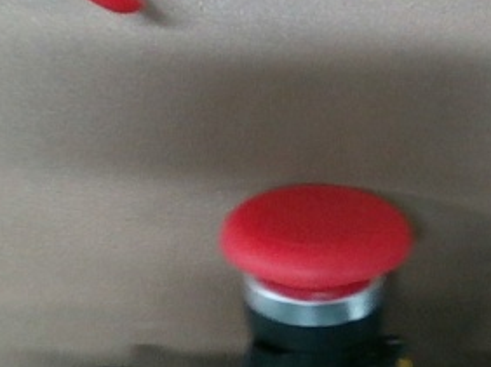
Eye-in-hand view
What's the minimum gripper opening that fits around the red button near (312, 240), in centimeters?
3.9 cm

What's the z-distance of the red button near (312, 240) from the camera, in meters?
0.136 m

